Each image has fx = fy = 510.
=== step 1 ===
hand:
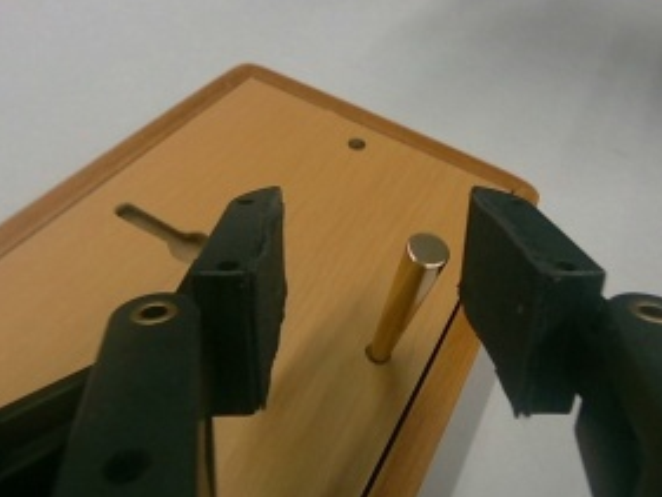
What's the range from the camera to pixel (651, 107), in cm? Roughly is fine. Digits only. 27
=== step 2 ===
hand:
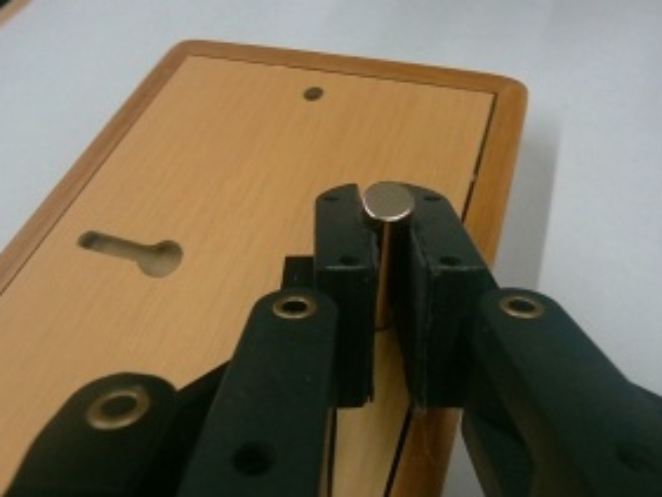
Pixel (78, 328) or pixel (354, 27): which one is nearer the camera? pixel (78, 328)
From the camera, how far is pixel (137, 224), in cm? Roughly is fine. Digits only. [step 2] 13
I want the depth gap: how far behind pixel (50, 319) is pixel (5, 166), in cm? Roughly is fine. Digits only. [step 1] 4
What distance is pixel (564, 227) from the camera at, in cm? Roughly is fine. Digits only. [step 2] 14
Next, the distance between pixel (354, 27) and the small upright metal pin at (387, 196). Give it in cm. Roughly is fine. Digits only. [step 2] 17
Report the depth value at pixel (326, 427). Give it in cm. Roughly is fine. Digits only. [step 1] 13
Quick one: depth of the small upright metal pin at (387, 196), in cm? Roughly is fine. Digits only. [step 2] 9
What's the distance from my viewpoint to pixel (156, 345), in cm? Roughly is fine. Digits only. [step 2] 11
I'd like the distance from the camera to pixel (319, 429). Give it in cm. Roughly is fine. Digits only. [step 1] 13
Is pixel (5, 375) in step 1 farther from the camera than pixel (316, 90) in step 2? no
